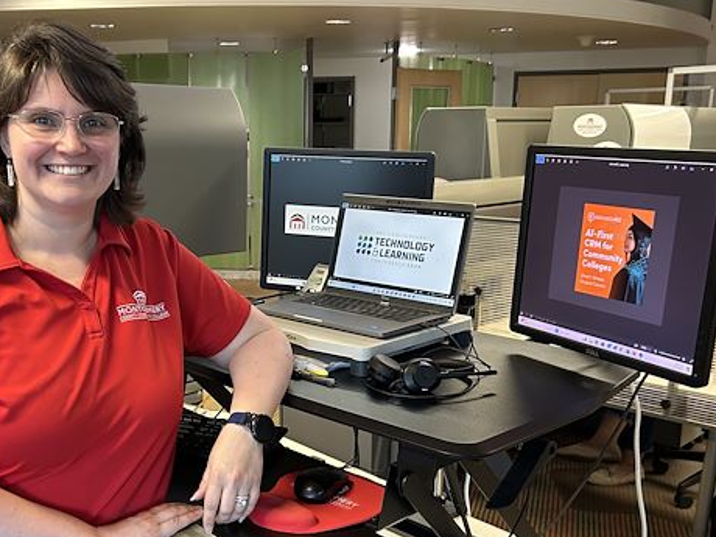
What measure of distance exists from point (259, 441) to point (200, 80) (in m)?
5.53

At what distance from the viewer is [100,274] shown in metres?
1.10

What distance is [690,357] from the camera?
1.14m

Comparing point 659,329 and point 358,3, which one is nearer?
point 659,329

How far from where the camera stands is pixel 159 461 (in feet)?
3.71

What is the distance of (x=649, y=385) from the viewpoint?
1.89 meters

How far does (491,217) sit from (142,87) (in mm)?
1156

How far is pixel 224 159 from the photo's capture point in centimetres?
172

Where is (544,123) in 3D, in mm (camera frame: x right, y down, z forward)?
(837, -659, 3305)

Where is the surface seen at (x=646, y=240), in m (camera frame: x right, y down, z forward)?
(0.46, -0.05, 1.19)

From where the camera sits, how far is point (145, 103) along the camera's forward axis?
1.54 m

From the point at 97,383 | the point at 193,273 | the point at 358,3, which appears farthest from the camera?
the point at 358,3

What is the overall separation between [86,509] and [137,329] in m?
0.28

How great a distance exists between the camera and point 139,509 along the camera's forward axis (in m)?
1.11

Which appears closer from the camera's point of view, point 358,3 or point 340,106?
point 358,3

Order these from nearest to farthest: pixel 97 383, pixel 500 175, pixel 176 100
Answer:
pixel 97 383, pixel 176 100, pixel 500 175

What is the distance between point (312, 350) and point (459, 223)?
378mm

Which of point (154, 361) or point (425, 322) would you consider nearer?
point (154, 361)

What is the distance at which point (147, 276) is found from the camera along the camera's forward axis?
118 centimetres

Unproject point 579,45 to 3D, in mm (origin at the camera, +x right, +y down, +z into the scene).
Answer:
(2223, -2253, 7371)

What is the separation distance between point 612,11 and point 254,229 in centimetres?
326

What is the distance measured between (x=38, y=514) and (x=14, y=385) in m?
0.18

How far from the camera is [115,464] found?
105 cm
